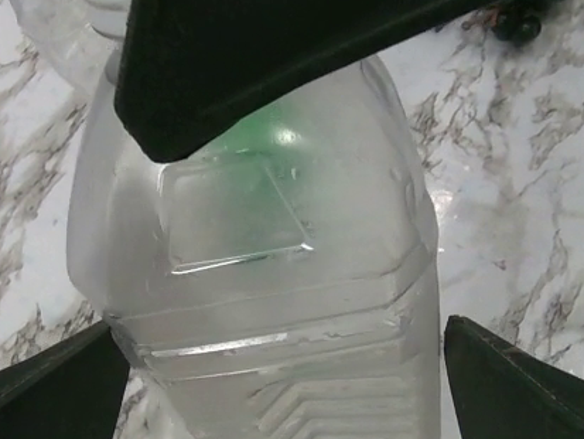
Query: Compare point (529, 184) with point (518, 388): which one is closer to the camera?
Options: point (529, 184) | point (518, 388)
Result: point (518, 388)
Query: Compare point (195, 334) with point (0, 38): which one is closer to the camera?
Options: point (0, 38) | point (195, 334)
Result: point (195, 334)
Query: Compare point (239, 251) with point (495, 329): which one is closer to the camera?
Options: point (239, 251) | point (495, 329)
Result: point (239, 251)
